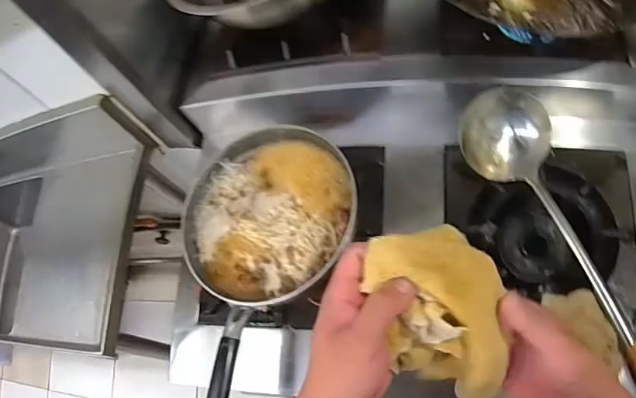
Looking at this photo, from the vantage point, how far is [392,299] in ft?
1.05

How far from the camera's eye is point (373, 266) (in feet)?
1.10

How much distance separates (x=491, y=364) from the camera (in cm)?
34.0

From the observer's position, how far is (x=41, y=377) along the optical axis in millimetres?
1786

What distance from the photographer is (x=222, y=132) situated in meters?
0.90

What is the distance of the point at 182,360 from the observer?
758 millimetres

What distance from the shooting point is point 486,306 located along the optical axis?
1.072ft

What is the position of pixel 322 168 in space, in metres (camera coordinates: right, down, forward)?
(0.006, -0.046, 0.723)

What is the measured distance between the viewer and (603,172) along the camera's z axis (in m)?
0.66

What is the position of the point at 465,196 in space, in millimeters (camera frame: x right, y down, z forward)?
(227, -8, 717)

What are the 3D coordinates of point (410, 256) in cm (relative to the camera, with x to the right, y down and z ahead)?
(6.4, 4.0, 32.6)

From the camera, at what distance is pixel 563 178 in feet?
2.43
